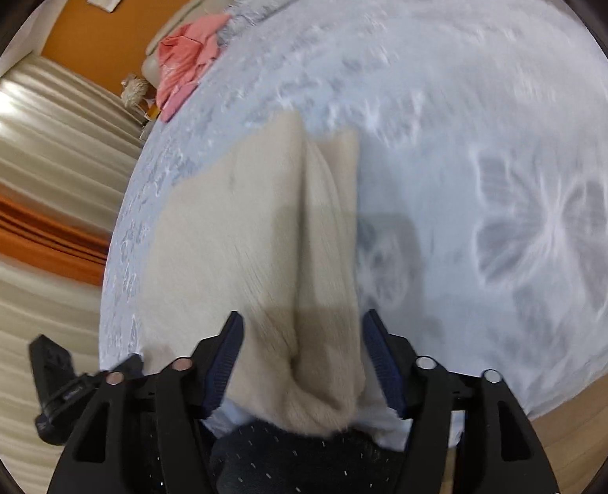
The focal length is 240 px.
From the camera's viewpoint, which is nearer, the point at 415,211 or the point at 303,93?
the point at 415,211

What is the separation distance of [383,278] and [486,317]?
8.2 centimetres

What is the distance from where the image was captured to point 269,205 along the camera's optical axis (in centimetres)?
18.3

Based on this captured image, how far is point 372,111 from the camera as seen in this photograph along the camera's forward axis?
0.756ft

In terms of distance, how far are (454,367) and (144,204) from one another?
2.531ft

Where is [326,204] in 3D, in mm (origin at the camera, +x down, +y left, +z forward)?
(-31, -16, 176)

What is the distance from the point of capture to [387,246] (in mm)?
178

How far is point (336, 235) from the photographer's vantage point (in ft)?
0.552

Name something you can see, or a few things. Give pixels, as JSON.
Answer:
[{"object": "pink garment", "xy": [187, 54]}]

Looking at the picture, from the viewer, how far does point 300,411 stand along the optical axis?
5.18 inches

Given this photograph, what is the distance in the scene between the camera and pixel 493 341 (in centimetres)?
11.2

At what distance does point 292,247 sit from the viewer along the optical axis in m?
0.169

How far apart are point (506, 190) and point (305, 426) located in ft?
0.721

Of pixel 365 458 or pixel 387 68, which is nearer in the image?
pixel 365 458

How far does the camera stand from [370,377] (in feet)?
0.494

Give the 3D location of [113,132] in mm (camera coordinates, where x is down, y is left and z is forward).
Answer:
(-1024, 1667, 1473)

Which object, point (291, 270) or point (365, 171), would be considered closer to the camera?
point (291, 270)

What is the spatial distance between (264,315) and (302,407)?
2.63 inches
